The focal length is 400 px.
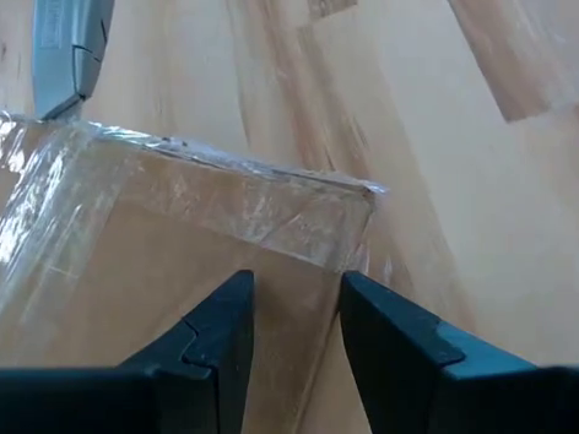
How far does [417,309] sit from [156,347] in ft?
0.167

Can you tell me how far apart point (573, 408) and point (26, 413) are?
0.165 feet

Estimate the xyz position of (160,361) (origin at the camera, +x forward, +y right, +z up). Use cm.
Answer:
(5.8, -1.9, -2.2)

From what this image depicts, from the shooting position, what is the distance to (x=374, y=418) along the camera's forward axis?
0.083 metres

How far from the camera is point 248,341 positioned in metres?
0.087

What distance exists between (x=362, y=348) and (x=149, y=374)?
6.3cm

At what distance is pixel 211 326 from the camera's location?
70mm

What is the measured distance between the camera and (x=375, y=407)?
0.082m

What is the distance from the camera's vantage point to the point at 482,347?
0.218ft

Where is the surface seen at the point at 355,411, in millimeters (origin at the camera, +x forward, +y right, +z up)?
(128, 21, -62)

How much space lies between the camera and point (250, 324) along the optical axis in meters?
0.089

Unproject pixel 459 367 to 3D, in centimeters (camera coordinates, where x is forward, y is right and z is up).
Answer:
(5.9, 2.5, -2.2)

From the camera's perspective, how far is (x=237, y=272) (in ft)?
0.335

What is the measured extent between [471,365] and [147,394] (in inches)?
1.88

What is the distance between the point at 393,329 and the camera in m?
0.073

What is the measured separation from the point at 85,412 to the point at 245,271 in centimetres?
6.9

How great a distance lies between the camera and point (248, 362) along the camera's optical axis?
0.293ft
